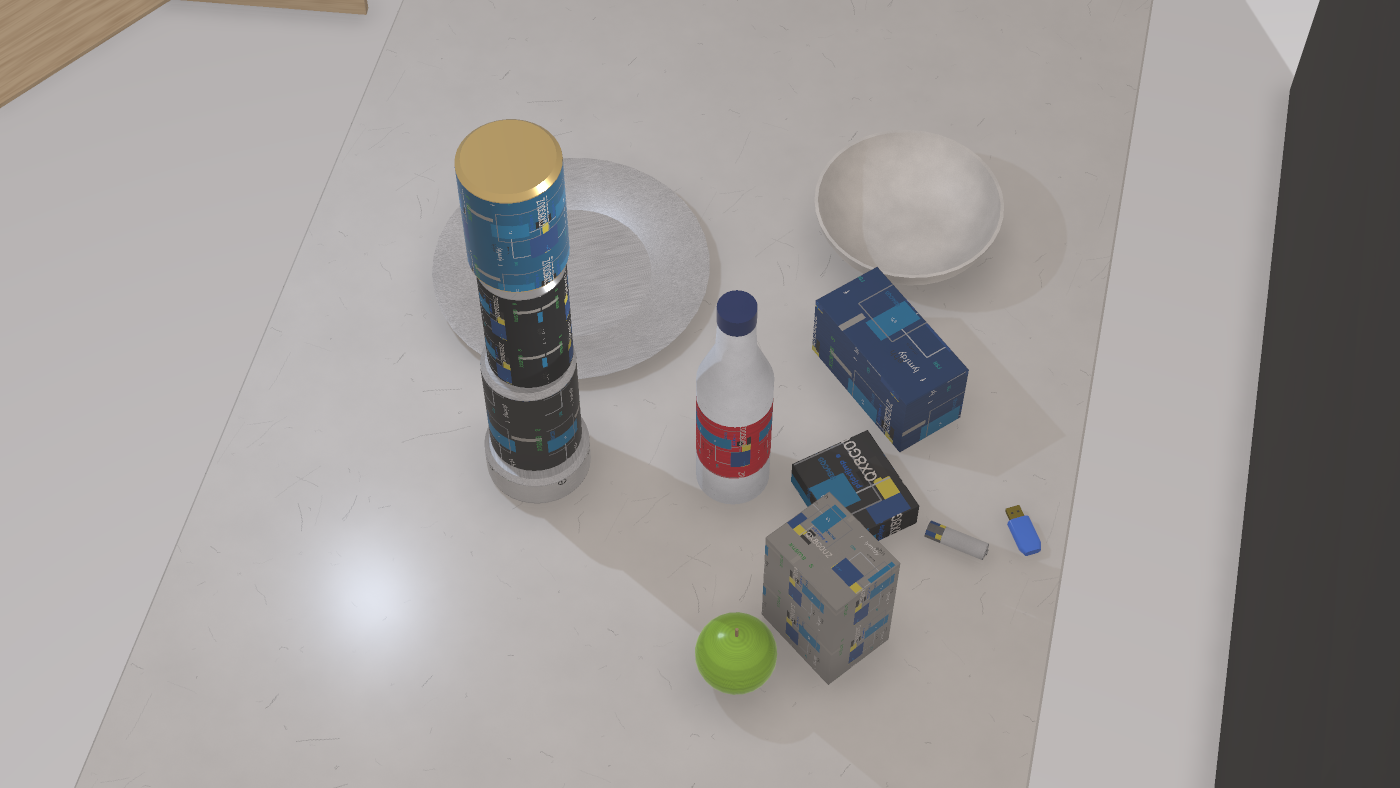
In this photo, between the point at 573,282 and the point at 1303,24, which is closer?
the point at 573,282

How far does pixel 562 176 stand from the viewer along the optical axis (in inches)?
59.62

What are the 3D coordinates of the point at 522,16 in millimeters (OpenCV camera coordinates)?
(-168, -357, 2090)

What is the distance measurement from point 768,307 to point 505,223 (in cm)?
44.0

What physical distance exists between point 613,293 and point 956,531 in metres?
0.370

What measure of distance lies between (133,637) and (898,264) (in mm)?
1163

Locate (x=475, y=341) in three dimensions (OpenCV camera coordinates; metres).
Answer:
(-0.189, -0.044, 1.864)

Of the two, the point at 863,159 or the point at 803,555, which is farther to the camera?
the point at 863,159

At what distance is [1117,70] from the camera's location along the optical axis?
2054mm

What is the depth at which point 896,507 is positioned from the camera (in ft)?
5.765

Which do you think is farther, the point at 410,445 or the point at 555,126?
the point at 555,126

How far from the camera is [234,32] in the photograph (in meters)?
3.154

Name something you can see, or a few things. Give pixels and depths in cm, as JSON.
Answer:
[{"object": "battery", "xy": [956, 540], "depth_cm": 175.8}, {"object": "box", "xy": [858, 484], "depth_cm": 176.9}]

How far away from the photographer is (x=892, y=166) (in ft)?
6.442

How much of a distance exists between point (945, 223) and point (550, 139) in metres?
0.538

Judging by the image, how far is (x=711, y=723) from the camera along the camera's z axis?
1.684 metres

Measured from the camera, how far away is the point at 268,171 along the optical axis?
3.011 meters

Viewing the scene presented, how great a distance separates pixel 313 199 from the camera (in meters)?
2.984
